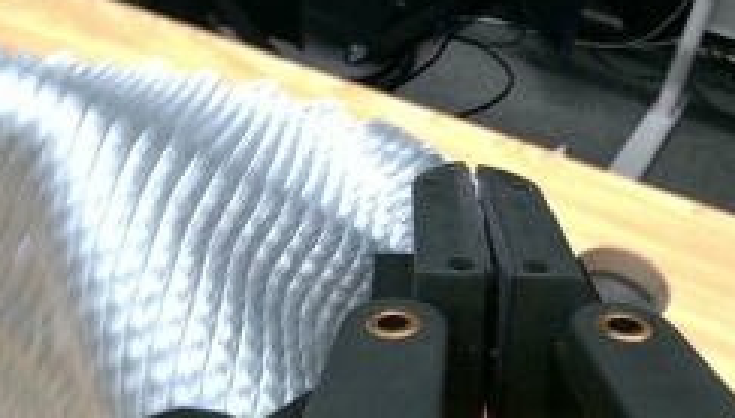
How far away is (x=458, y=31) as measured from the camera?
6.142 ft

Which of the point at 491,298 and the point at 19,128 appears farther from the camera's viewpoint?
the point at 19,128

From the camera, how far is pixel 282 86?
44.5 centimetres

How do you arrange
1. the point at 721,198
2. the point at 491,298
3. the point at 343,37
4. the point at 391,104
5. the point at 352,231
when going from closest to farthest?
the point at 491,298 → the point at 352,231 → the point at 391,104 → the point at 721,198 → the point at 343,37

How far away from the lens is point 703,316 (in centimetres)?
29.7

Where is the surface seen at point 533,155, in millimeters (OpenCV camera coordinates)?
(101, -32, 390)

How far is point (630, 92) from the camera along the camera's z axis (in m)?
1.636

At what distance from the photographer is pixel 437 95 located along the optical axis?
1620 mm

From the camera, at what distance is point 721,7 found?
4.343ft

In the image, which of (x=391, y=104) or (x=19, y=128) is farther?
(x=391, y=104)

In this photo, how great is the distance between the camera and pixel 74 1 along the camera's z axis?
0.535m

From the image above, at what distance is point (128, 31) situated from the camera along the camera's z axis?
19.66 inches

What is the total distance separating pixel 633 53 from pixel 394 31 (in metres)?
0.700

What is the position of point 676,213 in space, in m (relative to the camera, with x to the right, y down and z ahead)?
(0.171, 0.002, 0.351)

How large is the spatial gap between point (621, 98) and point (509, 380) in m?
1.682

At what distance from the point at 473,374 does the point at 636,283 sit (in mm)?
263

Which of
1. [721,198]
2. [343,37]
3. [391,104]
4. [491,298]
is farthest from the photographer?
[343,37]

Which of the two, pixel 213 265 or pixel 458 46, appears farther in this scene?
pixel 458 46

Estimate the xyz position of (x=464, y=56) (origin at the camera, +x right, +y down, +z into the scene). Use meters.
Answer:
(0.266, -0.416, 1.770)

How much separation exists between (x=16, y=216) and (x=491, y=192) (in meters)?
0.089

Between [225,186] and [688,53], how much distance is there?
1491mm

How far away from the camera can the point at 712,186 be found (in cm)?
134.8

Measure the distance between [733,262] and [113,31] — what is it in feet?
1.453
